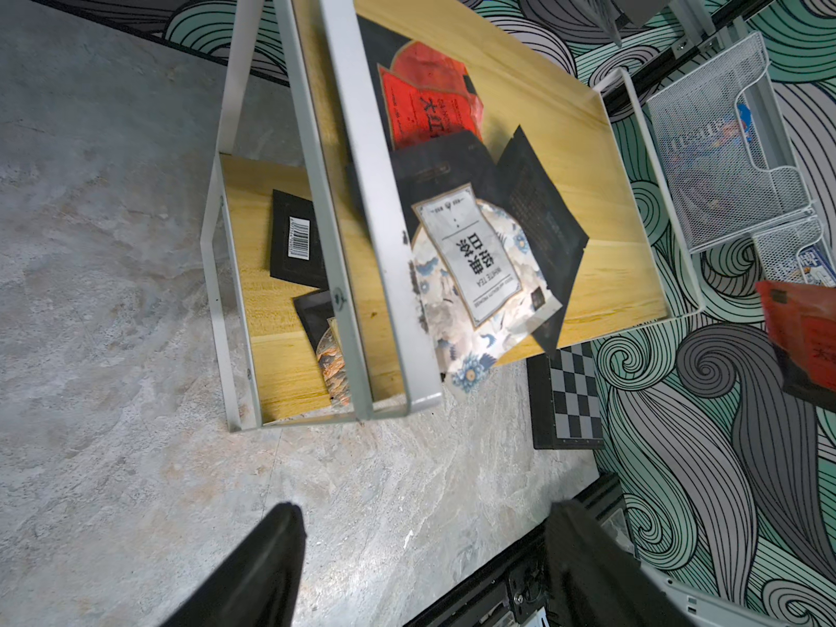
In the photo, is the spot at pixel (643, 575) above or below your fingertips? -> In the photo, the spot at pixel (643, 575) is below the fingertips.
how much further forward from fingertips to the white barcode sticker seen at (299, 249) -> 22 centimetres from the fingertips.
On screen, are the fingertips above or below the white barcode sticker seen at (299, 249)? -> In the shot, the fingertips are below the white barcode sticker seen at (299, 249).
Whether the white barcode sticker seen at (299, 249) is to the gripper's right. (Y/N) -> N.
